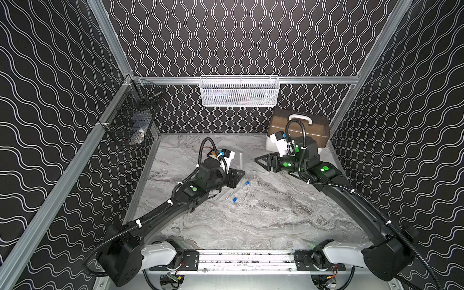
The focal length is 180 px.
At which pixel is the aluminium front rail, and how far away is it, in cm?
(209, 262), 77.2 cm
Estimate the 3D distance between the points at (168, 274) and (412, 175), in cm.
100.3
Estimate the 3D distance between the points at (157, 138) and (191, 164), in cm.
36.7
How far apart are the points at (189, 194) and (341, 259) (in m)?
0.53
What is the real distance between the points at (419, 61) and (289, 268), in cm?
91.6
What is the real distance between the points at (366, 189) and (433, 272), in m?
0.62
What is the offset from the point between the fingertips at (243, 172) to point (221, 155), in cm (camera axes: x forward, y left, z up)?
-9.8, 8.9, 7.4
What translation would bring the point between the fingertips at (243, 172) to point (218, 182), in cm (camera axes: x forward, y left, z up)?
-11.4, 9.7, -2.5
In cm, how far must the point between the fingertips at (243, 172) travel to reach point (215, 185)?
16.5
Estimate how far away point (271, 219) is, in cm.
87.9
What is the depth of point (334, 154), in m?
1.20
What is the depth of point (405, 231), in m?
0.41
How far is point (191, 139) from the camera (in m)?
1.20
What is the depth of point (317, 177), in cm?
53.0
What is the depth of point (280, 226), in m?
0.85
